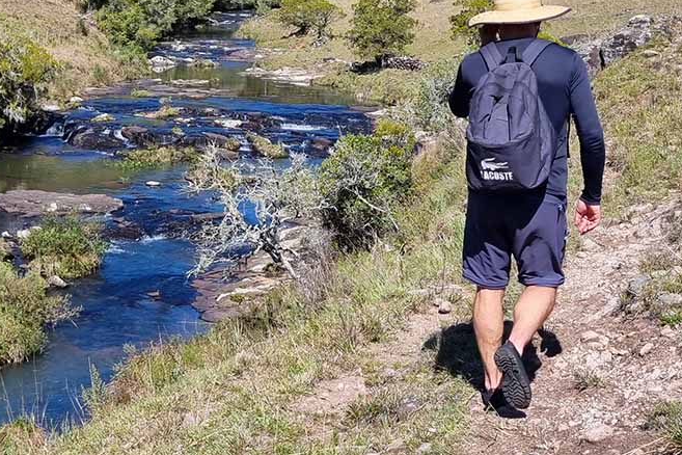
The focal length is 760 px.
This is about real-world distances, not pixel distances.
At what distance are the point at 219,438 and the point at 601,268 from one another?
445 cm

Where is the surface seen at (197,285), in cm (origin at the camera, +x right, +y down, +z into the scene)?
(-326, 131, 1718)

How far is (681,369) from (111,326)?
37.9 feet

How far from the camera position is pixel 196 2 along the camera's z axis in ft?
239

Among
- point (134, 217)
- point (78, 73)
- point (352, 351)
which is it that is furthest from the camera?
point (78, 73)

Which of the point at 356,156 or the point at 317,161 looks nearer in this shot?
the point at 356,156

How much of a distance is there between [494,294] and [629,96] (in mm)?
12987

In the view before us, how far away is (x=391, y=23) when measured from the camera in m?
47.3

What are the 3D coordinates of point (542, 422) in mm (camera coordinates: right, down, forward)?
(1337, 1315, 5555)

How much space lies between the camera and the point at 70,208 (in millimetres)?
21320

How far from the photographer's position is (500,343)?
5789 mm

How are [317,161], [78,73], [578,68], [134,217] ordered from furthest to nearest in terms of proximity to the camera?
[78,73] > [317,161] > [134,217] > [578,68]

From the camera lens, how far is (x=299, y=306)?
10.8 meters

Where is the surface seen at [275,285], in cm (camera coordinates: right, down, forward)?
(-142, 122, 1637)

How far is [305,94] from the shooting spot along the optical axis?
44571 mm

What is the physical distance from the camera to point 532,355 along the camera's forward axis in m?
6.52

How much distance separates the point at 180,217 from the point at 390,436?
55.8 feet

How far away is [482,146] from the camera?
484 centimetres

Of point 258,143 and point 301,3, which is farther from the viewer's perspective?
point 301,3

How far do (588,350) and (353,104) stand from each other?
36112mm

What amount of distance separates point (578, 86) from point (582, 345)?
2419mm

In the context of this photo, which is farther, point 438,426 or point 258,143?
point 258,143

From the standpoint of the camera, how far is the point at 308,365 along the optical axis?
729 centimetres
